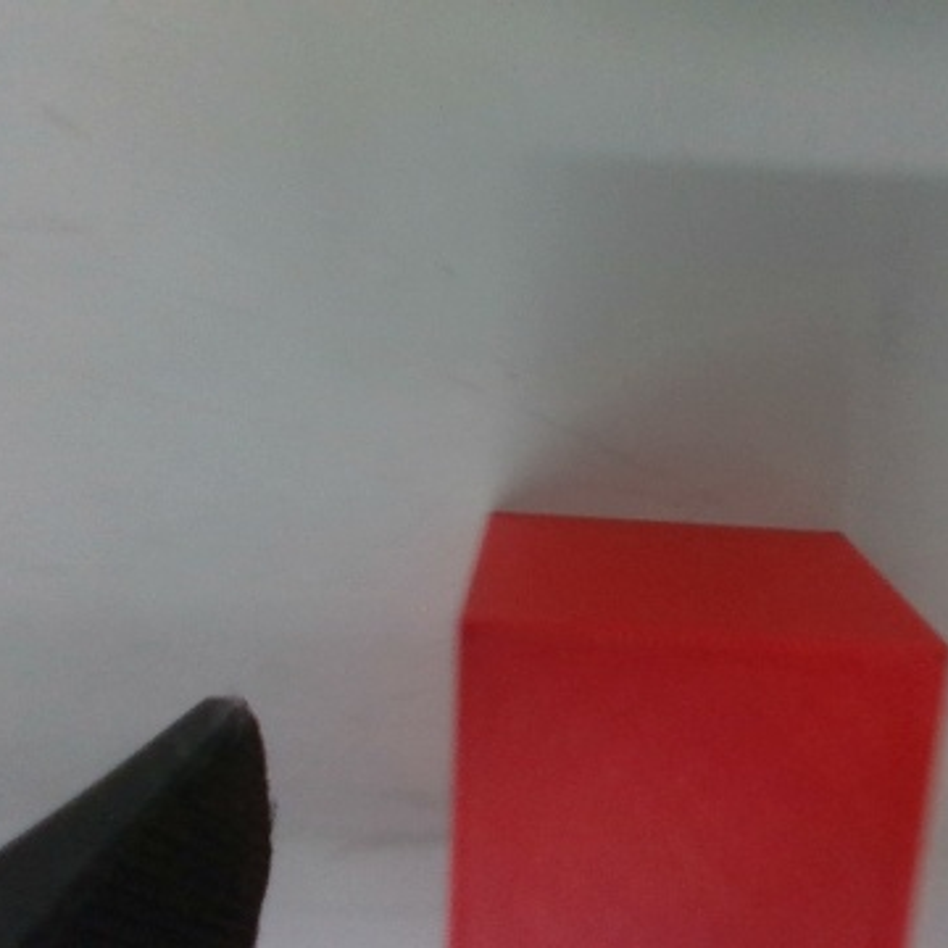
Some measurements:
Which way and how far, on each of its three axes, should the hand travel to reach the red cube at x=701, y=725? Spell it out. one centimetre to the right, one centimetre up, zero centimetres back
